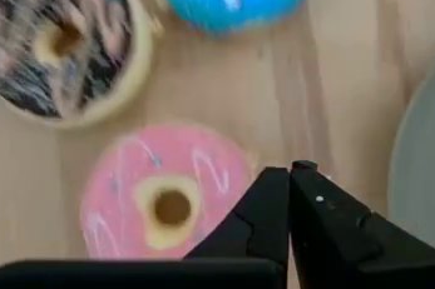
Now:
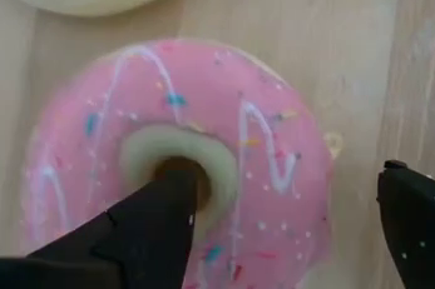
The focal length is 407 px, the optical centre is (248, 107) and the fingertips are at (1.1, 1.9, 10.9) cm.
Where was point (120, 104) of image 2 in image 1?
[127, 172]
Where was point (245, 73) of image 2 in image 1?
[191, 134]
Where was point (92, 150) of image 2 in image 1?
[118, 200]
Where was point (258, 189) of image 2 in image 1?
[212, 195]
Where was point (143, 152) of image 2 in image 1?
[147, 194]
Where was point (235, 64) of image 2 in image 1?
[184, 131]
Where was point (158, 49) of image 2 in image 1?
[139, 135]
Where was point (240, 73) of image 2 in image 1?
[188, 135]
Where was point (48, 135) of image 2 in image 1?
[91, 199]
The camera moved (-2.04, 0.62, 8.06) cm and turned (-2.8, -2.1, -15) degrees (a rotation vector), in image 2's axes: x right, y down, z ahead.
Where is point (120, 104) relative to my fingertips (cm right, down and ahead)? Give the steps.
Same point in image 1: (127, 172)
Lens distortion: small
Without the rotation = (127, 172) rotated by (2.8, 2.1, 15) degrees = (134, 120)
Shift in y = 120 - 104 = 16 px
Pixels from centre = 120 - 107 = 13 px
Depth = (focal length · move down - pixels from centre · move ahead) / shift = (407 · 0.62 - 13 · 8.06) / 16 = (252.34 - 104.78) / 16 = 147.56 / 16 = 9.2 cm
Right of the camera = (x - centre x) · depth / focal length = (120 - 248) · 9.2 / 407 = -2.9 cm
Down from the camera = (y - centre y) · depth / focal length = (104 - 107) · 9.2 / 407 = -0.1 cm
Offset = (right, down, depth) - fingertips = (-2.9, -0.1, 9.2) - (1.1, 1.9, 10.9) = (-4.0, -2.0, -1.7) cm
Between the fingers? no
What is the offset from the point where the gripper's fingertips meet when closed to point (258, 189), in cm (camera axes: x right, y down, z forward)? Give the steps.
Same point in image 1: (212, 195)
Lens distortion: small
Without the rotation = (212, 195) rotated by (2.8, 2.1, 15) degrees = (208, 164)
Shift in x = 208 - 258 = -50 px
Pixels from centre = 208 - 248 = -40 px
Depth = (focal length · move right - pixels from centre · move ahead) / shift = (407 · (-2.04) - (-40) · 8.06) / (-50) = (-830.28 - (-322.4)) / (-50) = -507.88 / (-50) = 10.2 cm
Right of the camera = (x - centre x) · depth / focal length = (258 - 248) · 10.2 / 407 = 0.3 cm
Down from the camera = (y - centre y) · depth / focal length = (189 - 107) · 10.2 / 407 = 2.1 cm
Offset = (right, down, depth) - fingertips = (0.3, 2.1, 10.2) - (1.1, 1.9, 10.9) = (-0.8, 0.2, -0.7) cm
Between the fingers? yes
